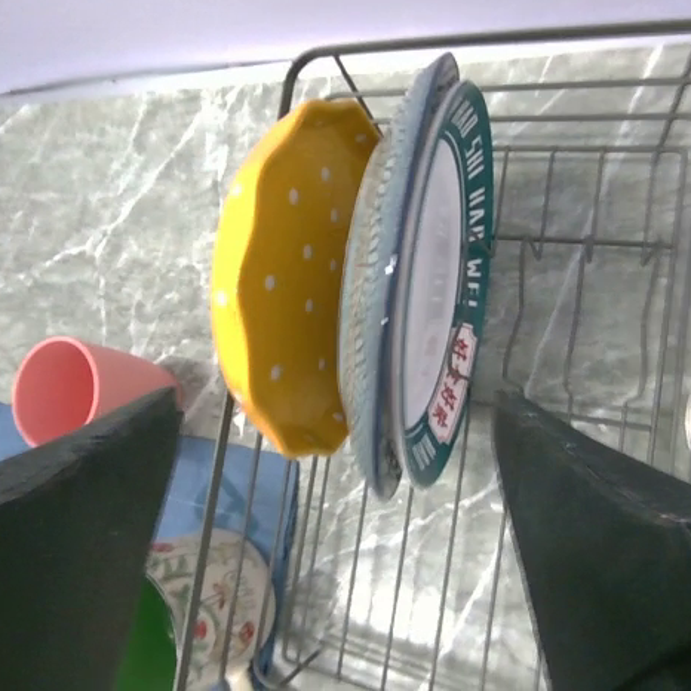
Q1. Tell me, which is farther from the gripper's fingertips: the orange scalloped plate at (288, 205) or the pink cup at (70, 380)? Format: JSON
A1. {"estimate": "pink cup"}

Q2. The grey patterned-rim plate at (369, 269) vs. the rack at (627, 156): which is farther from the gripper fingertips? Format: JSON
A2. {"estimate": "rack"}

